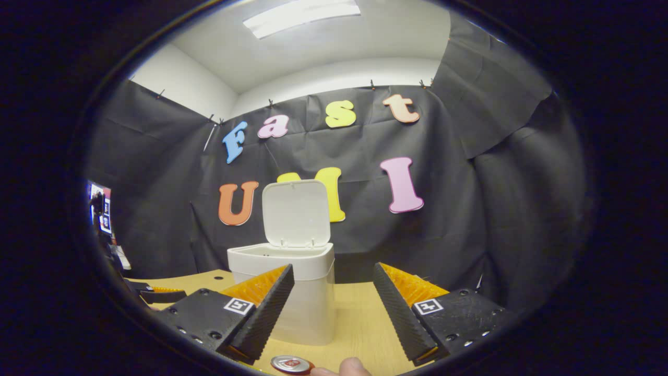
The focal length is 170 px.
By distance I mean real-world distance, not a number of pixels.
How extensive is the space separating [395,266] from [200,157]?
5.171ft

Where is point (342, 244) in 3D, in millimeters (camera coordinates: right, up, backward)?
(24, -266, -752)

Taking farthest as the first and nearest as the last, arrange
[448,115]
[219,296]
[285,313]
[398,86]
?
[398,86] > [448,115] > [285,313] > [219,296]

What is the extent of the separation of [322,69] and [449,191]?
205.4cm

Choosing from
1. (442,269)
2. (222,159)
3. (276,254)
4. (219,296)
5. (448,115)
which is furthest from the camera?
(222,159)

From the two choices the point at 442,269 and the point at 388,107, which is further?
the point at 388,107

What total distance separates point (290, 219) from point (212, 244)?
0.85 meters

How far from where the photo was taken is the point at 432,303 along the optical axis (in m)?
0.06

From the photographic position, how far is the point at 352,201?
0.80m

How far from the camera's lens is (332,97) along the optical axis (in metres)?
0.99

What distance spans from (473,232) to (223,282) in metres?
1.30

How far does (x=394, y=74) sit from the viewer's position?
4.067 ft

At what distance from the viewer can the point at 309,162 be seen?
0.89m

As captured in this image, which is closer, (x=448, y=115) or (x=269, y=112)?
(x=448, y=115)

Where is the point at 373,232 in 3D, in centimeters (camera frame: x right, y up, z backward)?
(16.9, -19.7, -73.5)

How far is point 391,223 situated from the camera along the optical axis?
724mm

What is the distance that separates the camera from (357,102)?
0.94 metres

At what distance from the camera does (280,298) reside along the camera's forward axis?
10.0 cm

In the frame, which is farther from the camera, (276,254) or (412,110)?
(412,110)

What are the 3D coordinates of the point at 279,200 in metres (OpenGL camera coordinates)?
(-0.161, -0.019, -0.451)

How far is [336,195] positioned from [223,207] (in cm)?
74.4

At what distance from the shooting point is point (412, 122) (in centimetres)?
80.4

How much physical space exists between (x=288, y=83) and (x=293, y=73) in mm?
291
